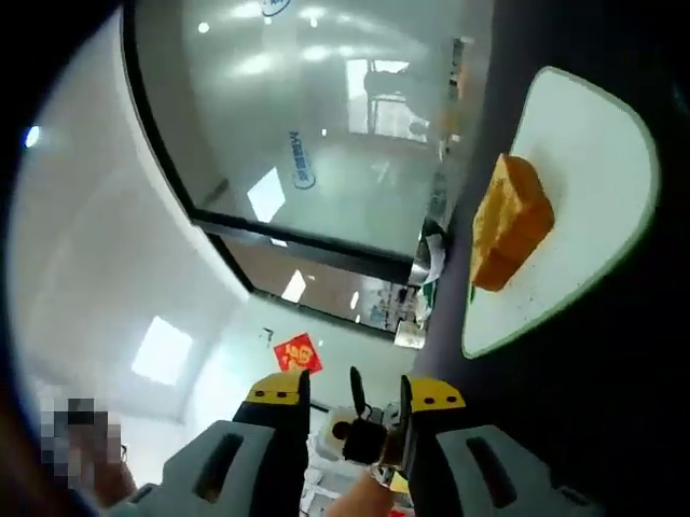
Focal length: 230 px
Find the distance between the surface at 197,269 and the camera. Use meters. Just the number.
1.49
How far off is the surface at 264,317 from whoever took this picture? Use meters. Just the number.
1.83
How far apart, point to point, are the surface at 378,114 and the surface at 264,317? Use meters. Just the number.
1.80
Range to the surface at 516,292? Use meters. Just the number.
0.15
At what distance from the camera does the surface at 332,388 appear? Use meters. Just the number.
1.51
Give the depth of the surface at 378,114 relative to the camera. Use meters. Just the number.
0.51
I want to know how far the surface at 288,401 is from the camera. Use meters. Just the number.
0.07
